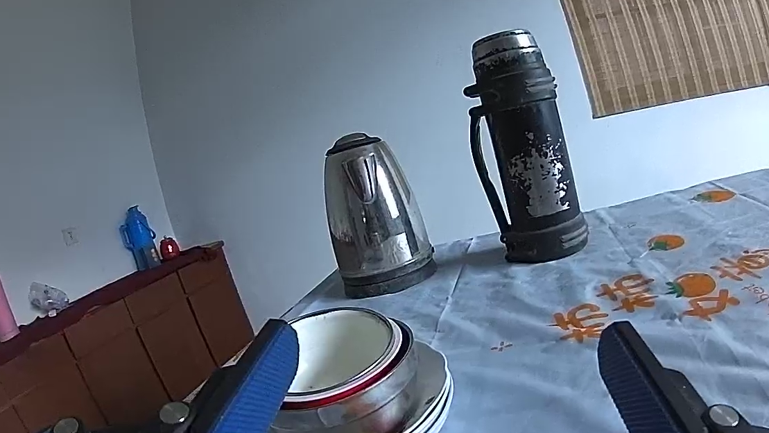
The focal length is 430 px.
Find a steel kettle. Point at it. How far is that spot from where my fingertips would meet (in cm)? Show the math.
Where the fingertips would meet: at (449, 325), depth ≈ 12.9 cm
Steel kettle: at (378, 229), depth ≈ 65.1 cm
Forward = object depth - fingertip depth = 65.1 - 12.9 = 52.2 cm
Right of the fingertips ≈ -10.5 cm
Down from the fingertips ≈ -0.4 cm
Distance = √(forward² + right² + down²) = √(52.2² + (-10.5)² + (-0.4)²) = 53.2 cm
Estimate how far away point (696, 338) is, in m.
0.30
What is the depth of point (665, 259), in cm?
47.7
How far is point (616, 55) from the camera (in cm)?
173.5
